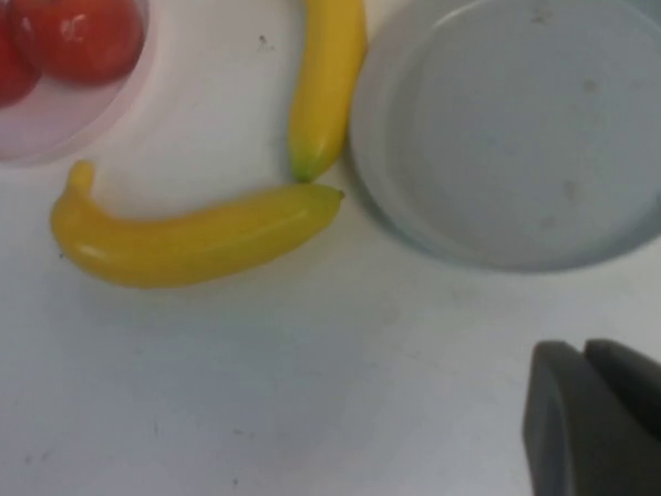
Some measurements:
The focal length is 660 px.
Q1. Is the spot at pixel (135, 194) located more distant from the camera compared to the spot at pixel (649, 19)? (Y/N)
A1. Y

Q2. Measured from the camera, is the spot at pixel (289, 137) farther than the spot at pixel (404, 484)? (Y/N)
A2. Y

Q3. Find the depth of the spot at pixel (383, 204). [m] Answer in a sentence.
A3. The photo places the spot at pixel (383, 204) at a depth of 0.355 m.

